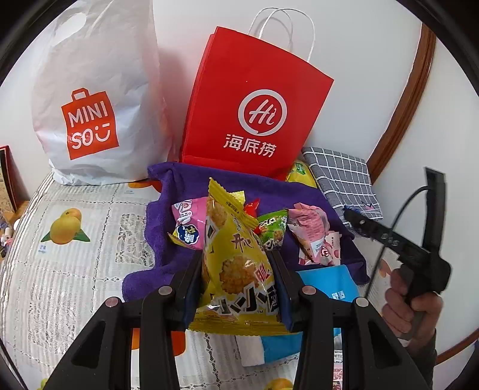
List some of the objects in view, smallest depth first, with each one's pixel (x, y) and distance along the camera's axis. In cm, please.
1. blue plastic package: [336, 282]; 18.1 cm
2. pink snack bag: [189, 215]; 20.1 cm
3. green snack bag: [272, 226]; 23.4 cm
4. pink snack bag: [310, 224]; 24.1 cm
5. red snack packet: [250, 208]; 24.7 cm
6. red paper bag: [254, 104]; 25.4 cm
7. pink snack bag: [331, 244]; 28.0 cm
8. purple towel: [180, 182]; 29.1 cm
9. gray checkered cloth: [344, 179]; 46.4 cm

